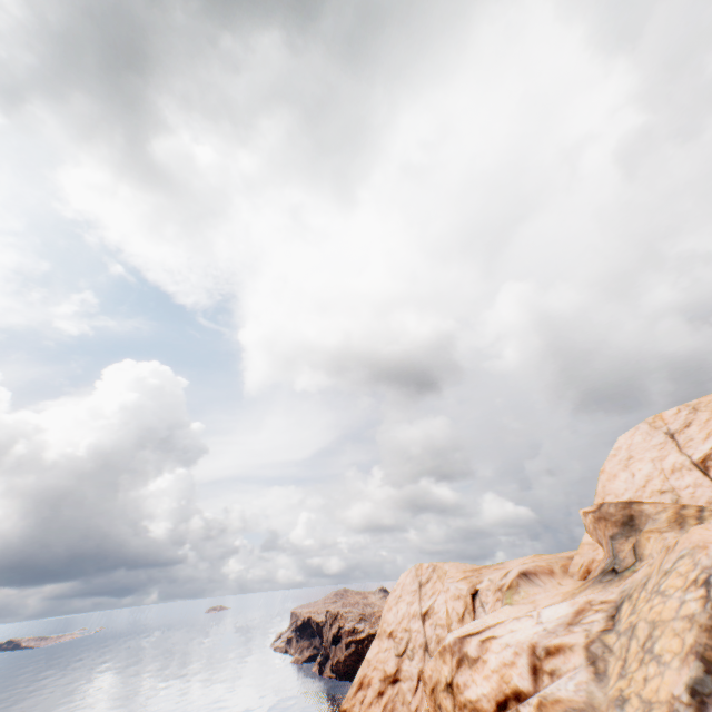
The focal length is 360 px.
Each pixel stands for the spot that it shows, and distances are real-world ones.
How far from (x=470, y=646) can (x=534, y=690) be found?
3.70 metres

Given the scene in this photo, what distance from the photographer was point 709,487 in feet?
93.0

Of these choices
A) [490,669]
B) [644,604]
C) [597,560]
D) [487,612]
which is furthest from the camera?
[487,612]

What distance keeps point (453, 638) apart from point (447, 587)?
28.4 metres

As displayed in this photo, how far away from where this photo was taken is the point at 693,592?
11953mm

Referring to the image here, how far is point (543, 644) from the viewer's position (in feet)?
52.9

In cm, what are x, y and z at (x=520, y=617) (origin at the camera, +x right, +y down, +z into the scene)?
(856, 1366, 1856)

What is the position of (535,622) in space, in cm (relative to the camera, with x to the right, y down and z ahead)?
(893, 1324, 1769)

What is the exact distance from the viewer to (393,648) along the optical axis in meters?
50.5

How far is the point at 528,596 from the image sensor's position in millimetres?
33156

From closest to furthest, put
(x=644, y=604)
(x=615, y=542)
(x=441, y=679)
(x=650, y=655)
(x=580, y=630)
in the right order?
1. (x=650, y=655)
2. (x=644, y=604)
3. (x=580, y=630)
4. (x=441, y=679)
5. (x=615, y=542)

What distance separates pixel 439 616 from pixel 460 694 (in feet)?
108

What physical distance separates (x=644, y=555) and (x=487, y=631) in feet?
53.1

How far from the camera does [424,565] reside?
5584cm

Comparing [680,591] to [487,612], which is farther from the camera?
[487,612]

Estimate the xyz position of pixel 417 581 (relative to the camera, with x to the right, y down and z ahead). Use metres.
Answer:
(9.43, 34.41, 54.38)

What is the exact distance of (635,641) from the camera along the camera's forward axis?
13070 millimetres

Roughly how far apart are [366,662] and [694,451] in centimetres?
5077

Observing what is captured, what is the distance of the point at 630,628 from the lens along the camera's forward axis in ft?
45.1

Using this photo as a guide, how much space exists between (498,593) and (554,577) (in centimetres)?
559

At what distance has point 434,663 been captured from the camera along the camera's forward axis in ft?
67.2

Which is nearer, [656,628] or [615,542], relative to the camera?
[656,628]

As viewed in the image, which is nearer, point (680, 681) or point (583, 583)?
point (680, 681)
